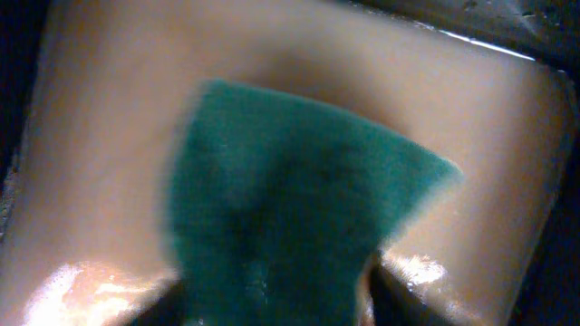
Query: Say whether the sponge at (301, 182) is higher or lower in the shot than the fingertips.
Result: The sponge at (301, 182) is higher in the shot.
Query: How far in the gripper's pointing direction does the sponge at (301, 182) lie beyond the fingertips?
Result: Close to 0.015 metres.
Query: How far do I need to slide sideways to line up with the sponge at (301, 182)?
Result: That's 0.004 metres right.
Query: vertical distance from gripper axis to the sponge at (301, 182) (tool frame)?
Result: Roughly 0.023 metres up.
